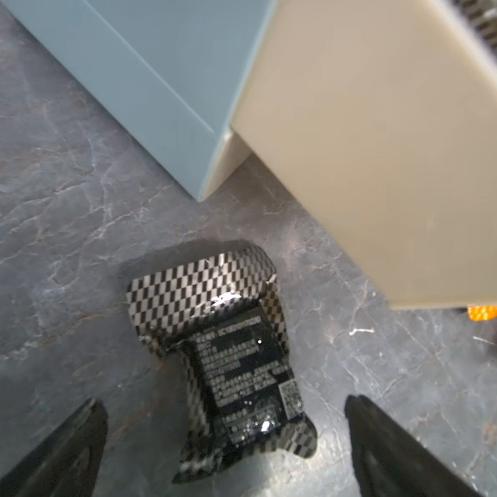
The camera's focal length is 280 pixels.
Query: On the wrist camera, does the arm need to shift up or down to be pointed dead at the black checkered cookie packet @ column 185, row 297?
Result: Up
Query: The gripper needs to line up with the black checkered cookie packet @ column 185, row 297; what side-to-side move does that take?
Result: 0.6 inches to the left
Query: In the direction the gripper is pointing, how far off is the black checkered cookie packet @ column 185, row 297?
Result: Approx. 1.2 inches
